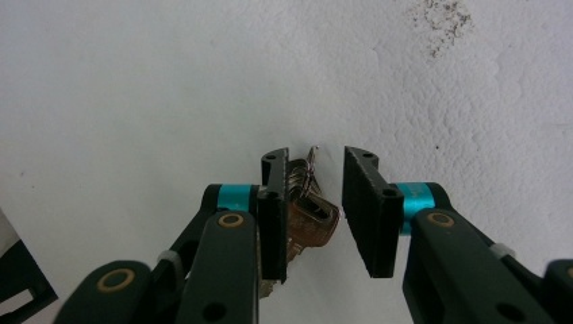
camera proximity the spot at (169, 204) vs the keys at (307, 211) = the keys at (307, 211)
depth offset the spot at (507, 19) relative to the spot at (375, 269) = 3.9 centimetres
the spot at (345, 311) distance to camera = 12.8 centimetres
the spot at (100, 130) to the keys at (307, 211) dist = 10.4 centimetres
